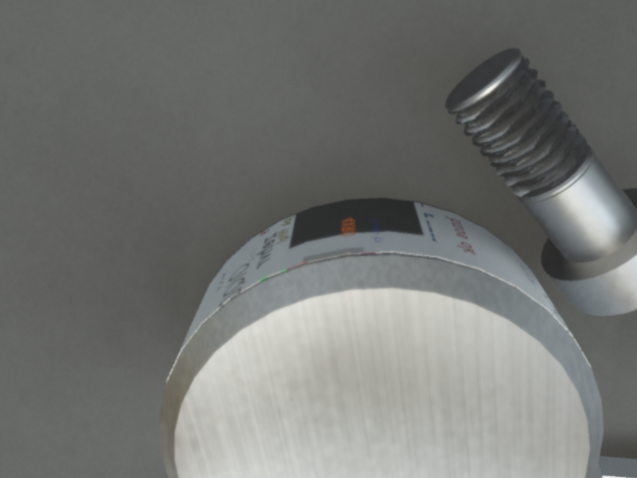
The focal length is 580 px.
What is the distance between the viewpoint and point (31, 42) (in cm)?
11.4

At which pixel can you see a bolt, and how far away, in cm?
[562,187], 10.1 cm

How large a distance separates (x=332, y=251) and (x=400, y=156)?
32mm

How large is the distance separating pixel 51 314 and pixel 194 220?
0.044 metres

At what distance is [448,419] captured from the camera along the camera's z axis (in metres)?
0.104

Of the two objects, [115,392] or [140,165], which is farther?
[115,392]

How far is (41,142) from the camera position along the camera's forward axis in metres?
0.123

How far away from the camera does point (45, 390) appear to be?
150 mm

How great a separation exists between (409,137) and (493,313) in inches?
1.65

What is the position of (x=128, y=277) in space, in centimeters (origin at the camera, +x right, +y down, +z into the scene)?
(-4.4, 0.9, 13.5)

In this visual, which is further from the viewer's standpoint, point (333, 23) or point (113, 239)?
point (113, 239)

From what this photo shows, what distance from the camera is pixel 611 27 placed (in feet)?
0.357

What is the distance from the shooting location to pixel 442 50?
112 millimetres

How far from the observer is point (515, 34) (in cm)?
11.0

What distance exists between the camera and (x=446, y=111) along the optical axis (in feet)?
0.382

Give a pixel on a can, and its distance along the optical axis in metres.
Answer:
(379, 362), 0.100 metres

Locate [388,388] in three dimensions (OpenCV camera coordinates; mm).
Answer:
(12, 26, 102)
